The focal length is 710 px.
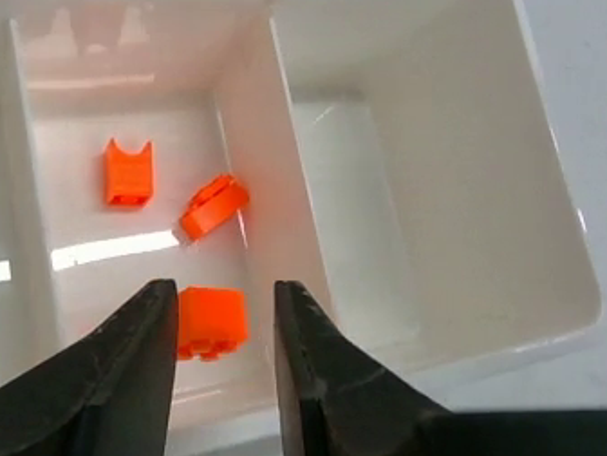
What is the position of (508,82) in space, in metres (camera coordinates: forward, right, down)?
(0.264, 0.075, -0.054)

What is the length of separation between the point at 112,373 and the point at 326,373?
28 mm

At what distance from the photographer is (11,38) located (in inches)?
8.18

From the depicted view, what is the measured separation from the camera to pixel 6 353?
244 millimetres

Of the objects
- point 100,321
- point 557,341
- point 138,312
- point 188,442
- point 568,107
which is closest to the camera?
point 138,312

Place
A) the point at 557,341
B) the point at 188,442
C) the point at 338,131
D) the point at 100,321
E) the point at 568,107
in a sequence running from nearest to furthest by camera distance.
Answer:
the point at 188,442, the point at 557,341, the point at 100,321, the point at 338,131, the point at 568,107

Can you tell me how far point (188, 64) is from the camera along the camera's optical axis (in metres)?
0.266

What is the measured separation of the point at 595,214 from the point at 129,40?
26.4 cm

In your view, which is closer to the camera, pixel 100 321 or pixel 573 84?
pixel 100 321

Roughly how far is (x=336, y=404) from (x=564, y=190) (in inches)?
7.48

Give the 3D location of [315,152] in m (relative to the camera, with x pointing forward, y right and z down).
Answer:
(0.318, 0.005, -0.034)

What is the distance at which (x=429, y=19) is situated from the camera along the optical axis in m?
0.282

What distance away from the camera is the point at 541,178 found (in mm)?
258

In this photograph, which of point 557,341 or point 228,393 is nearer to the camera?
point 557,341

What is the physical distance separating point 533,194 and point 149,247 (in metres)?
0.146

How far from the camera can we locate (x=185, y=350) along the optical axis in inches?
6.75

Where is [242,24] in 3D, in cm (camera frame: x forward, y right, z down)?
(24.9, -2.2, -7.2)

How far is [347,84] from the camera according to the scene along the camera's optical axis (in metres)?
0.326

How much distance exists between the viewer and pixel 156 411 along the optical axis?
0.115m

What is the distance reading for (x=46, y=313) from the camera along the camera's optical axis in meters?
0.212

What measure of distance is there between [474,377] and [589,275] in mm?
61

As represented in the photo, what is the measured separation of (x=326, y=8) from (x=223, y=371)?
0.143 meters
